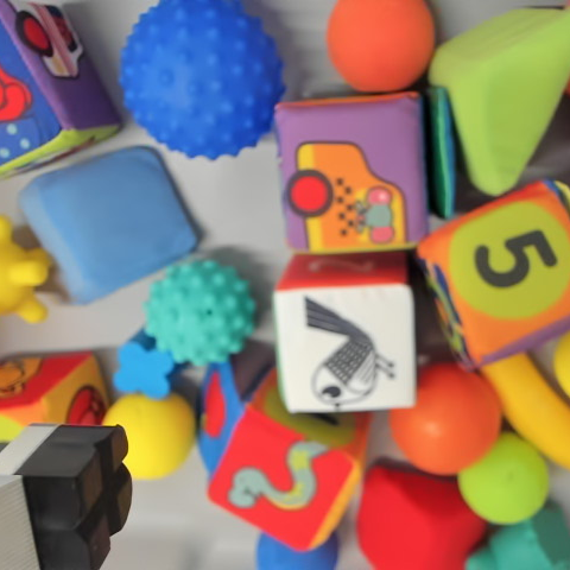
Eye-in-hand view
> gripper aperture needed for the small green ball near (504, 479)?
I'd say 5.6 centimetres.
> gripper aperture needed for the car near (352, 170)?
I'd say 5.9 centimetres.
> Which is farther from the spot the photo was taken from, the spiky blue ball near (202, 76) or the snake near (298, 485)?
The snake is farther.
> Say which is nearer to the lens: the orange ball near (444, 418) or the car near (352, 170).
The car is nearer the lens.
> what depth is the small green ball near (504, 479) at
38.8 centimetres or so.
